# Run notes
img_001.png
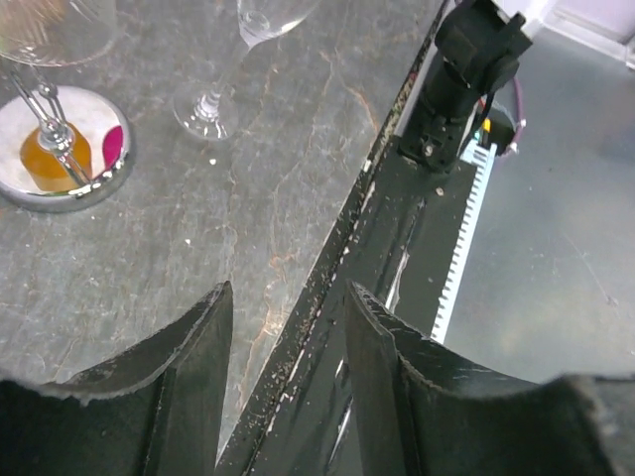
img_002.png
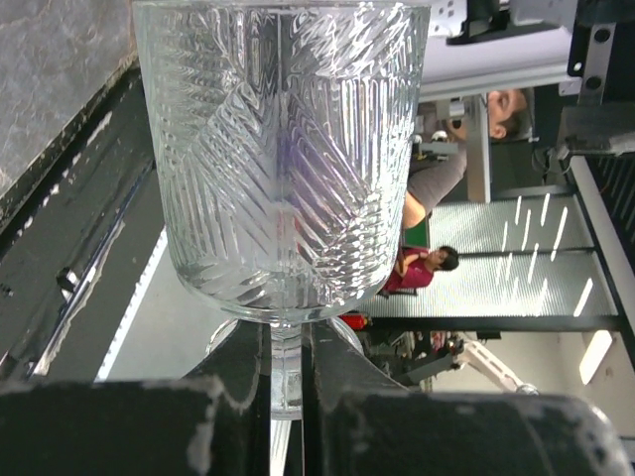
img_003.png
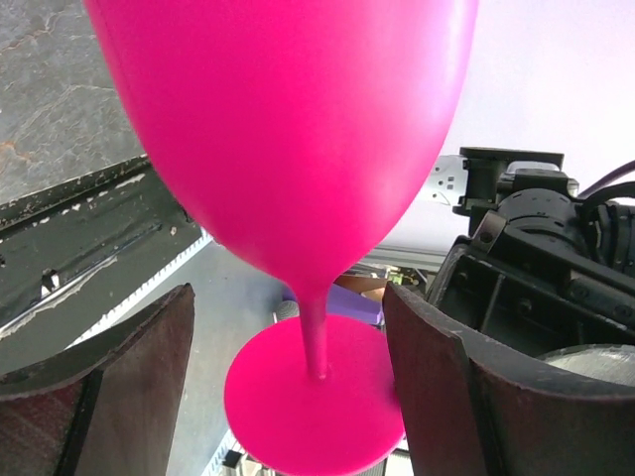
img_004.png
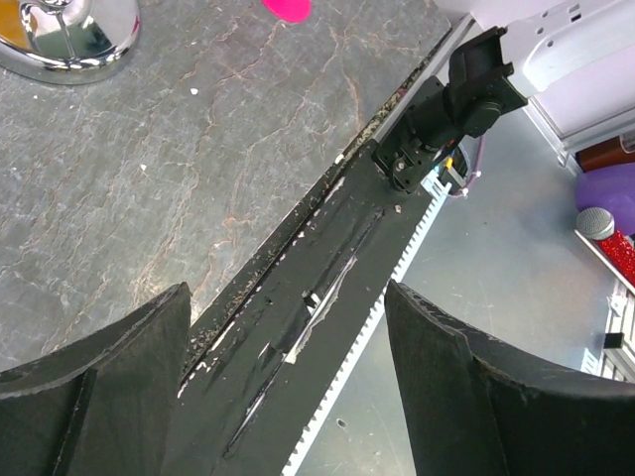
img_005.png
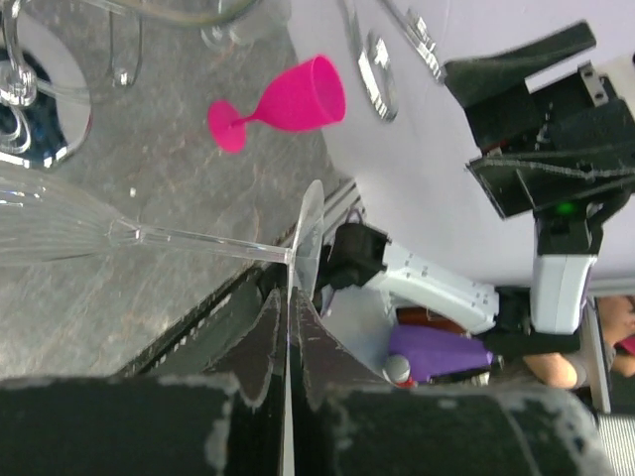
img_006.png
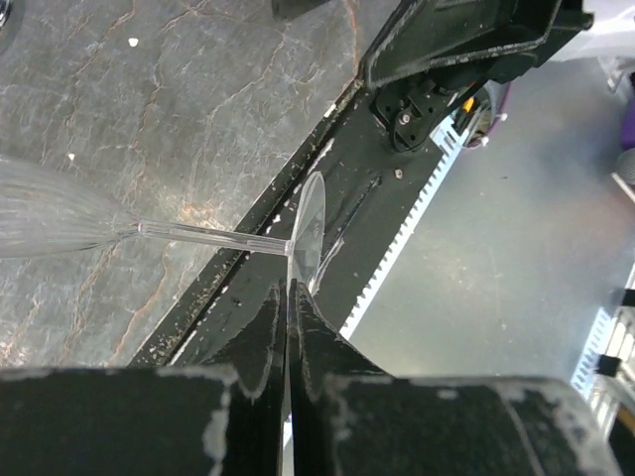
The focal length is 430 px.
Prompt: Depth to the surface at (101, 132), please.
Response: From where the picture was taken, the surface at (101, 132) is about 30.0 cm away.

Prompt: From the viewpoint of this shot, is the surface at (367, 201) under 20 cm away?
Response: nope

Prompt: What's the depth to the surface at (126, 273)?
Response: The surface at (126, 273) lies at roughly 30.7 cm from the camera.

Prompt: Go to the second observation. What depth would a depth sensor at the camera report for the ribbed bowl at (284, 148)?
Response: The scene depth at the ribbed bowl at (284, 148) is 8.3 cm.

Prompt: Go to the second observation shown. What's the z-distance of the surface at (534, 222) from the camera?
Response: The surface at (534, 222) sits 464.4 cm from the camera.

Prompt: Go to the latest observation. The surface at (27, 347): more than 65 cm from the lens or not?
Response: nope

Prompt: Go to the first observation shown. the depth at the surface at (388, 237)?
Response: The depth of the surface at (388, 237) is 47.3 cm.

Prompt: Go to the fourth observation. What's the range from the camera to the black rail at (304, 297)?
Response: The z-distance from the camera to the black rail at (304, 297) is 41.9 cm.

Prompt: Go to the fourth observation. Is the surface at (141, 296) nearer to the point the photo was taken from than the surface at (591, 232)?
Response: yep

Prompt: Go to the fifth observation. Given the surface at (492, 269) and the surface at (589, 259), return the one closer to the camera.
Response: Comparing how far the surface at (492, 269) and the surface at (589, 259) are from the camera, the nearer is the surface at (589, 259).

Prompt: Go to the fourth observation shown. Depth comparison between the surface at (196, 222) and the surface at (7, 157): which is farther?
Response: Seen from the camera, of the surface at (196, 222) and the surface at (7, 157) the further one is the surface at (196, 222).

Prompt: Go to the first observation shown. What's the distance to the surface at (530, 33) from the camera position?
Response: Measured from the camera, the surface at (530, 33) is 43.5 cm away.

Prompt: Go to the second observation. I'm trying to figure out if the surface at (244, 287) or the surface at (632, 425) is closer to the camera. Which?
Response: From the camera's viewpoint, the closer of the surface at (244, 287) and the surface at (632, 425) is the surface at (244, 287).

